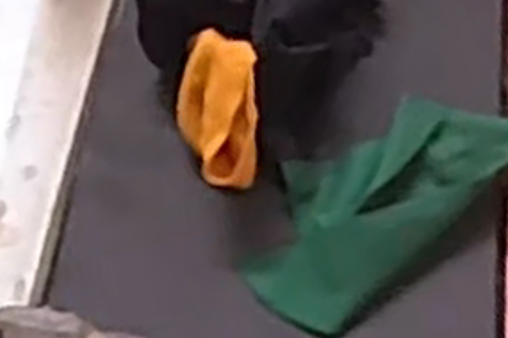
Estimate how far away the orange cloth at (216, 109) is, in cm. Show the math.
Opposite edges: (215, 30), (215, 187)
Physical size ≈ 7.9 cm
Size in the image = 187 - 30 = 157 px
Focal length ≈ 1370 px
Depth = focal length * physical size / size in the image = 1370 * 7.9 / 157 = 68.9 cm
